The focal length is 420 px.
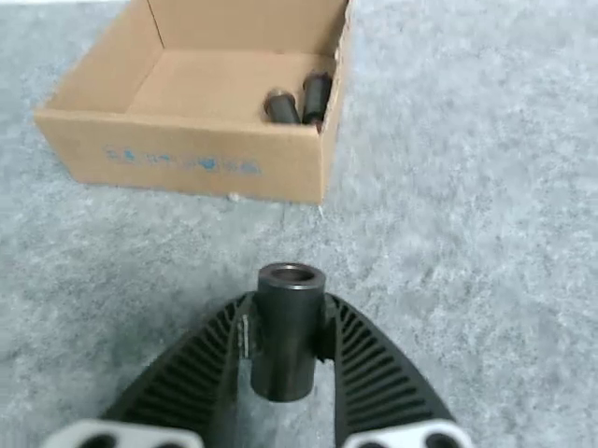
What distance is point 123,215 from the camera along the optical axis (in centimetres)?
23.8

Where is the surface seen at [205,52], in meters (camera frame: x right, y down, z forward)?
(-0.082, -0.135, 0.331)

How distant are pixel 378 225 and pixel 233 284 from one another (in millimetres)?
81

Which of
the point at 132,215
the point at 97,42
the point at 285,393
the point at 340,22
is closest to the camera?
the point at 285,393

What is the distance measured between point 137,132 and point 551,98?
0.254 m

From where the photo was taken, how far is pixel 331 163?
0.819 feet

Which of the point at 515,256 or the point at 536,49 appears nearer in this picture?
the point at 515,256

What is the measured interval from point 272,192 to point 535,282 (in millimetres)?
138

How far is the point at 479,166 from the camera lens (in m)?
0.243

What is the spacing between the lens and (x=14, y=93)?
1.047ft

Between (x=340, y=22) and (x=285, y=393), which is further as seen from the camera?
(x=340, y=22)

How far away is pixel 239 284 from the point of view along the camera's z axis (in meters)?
0.206

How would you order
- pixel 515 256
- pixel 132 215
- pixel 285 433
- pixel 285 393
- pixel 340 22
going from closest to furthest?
pixel 285 393 < pixel 285 433 < pixel 515 256 < pixel 132 215 < pixel 340 22

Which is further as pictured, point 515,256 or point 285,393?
point 515,256

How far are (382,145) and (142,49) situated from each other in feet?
0.621

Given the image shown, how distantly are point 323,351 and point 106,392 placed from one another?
11.2 cm

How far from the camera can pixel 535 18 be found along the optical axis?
334 millimetres

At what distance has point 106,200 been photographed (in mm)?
246

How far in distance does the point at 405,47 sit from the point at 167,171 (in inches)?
8.07

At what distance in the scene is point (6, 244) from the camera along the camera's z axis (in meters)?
0.231

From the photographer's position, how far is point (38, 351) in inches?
7.55

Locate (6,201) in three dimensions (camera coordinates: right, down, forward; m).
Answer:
(-0.181, -0.014, 0.251)

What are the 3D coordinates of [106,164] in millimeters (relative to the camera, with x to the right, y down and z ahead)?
(-113, -33, 236)
